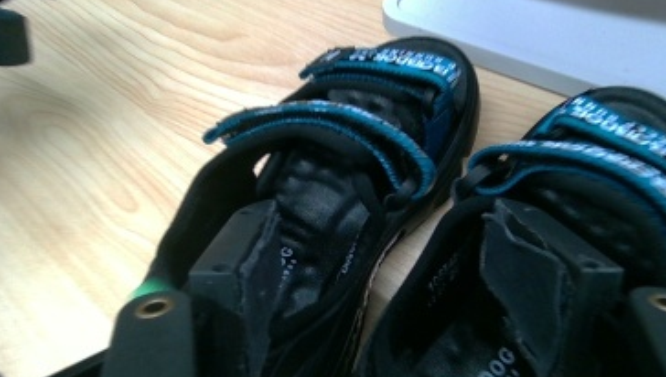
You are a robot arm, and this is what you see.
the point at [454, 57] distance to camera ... 0.18 m
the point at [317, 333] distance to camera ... 0.11 m
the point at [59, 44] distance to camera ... 0.31 m
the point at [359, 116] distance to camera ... 0.12 m
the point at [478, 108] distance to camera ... 0.19 m
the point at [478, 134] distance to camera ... 0.21 m
